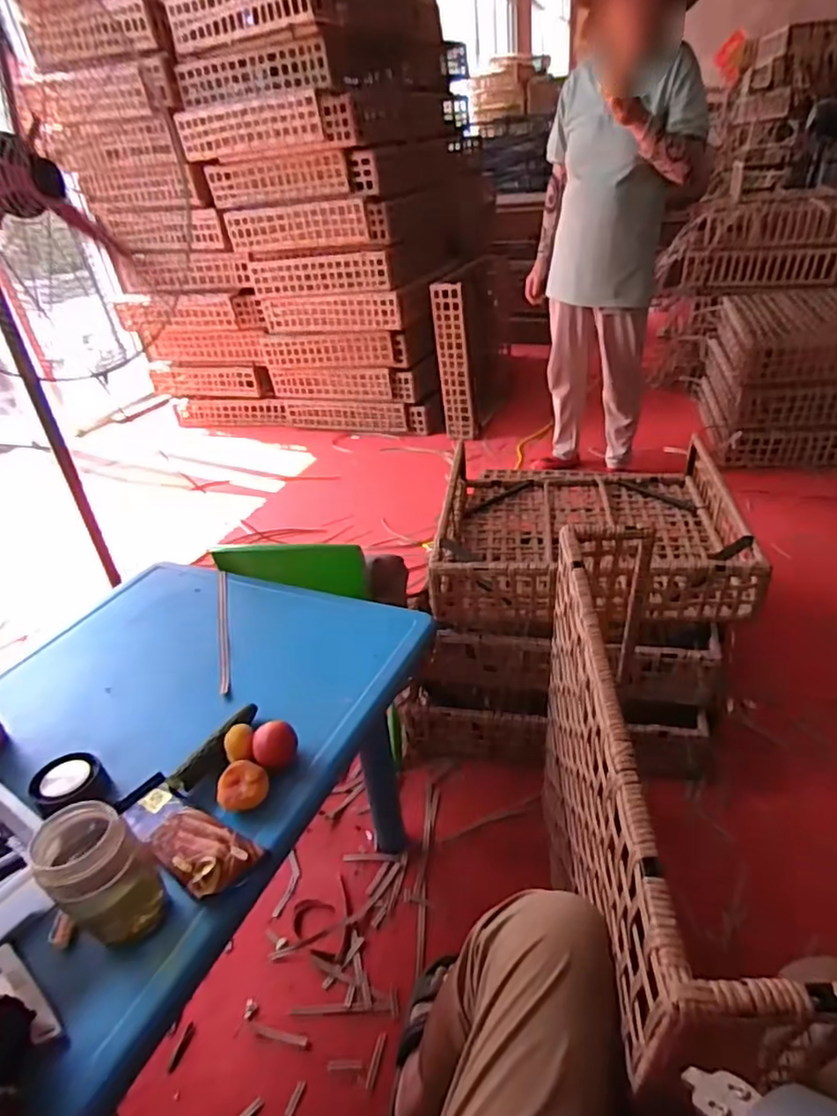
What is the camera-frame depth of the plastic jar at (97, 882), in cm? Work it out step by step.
Edges: (53, 815), (148, 933)
Physical size parallel to the image plane ~ 13.8 cm
Size in the image = sqrt((148 - 53)**2 + (933 - 815)**2) = 151 px
Focal length ~ 610 px
Distance = focal length * physical size / size in the image = 610 * 13.8 / 151 = 55.7 cm
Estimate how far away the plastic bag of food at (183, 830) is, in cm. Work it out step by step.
Edges: (142, 786), (238, 882)
Physical size parallel to the image plane ~ 14.5 cm
Size in the image = sqrt((238 - 142)**2 + (882 - 786)**2) = 136 px
Distance = focal length * physical size / size in the image = 610 * 14.5 / 136 = 65.0 cm
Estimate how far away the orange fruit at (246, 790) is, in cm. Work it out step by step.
Edges: (217, 786), (270, 786)
Physical size parallel to the image plane ~ 6.0 cm
Size in the image = 270 - 217 = 53 px
Distance = focal length * physical size / size in the image = 610 * 6.0 / 53 = 69.1 cm
